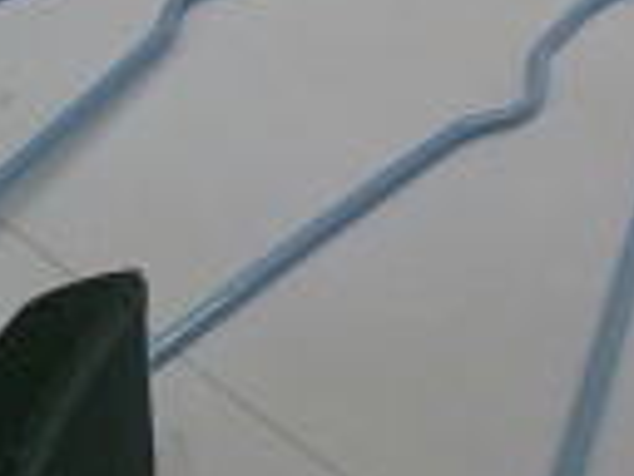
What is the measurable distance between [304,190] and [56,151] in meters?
0.06

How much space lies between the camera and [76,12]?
310mm

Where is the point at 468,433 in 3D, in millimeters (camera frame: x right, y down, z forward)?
(31, 40, 214)

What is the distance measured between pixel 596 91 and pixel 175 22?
11.5 cm

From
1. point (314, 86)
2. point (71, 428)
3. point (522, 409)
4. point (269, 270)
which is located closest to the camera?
point (71, 428)

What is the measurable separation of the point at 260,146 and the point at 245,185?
0.01m

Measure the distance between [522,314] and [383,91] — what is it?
7.9 centimetres

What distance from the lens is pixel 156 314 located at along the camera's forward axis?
23.8cm

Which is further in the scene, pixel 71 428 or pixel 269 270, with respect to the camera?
pixel 269 270

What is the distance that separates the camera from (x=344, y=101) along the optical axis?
28.1cm

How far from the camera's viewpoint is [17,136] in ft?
0.91

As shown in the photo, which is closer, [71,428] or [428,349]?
[71,428]

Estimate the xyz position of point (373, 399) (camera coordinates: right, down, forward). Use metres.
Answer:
(0.012, 0.033, 0.221)

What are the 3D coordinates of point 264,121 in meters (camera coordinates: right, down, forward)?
(-0.013, -0.029, 0.277)

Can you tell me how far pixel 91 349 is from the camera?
0.285 ft

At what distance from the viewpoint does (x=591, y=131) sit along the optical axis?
270mm

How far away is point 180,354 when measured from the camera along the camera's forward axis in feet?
0.76

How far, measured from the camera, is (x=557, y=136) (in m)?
0.27

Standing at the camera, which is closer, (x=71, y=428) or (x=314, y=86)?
(x=71, y=428)

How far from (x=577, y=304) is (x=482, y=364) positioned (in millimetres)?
27

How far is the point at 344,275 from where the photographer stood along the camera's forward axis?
24.3 cm

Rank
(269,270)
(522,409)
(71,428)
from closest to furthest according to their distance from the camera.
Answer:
(71,428) → (522,409) → (269,270)
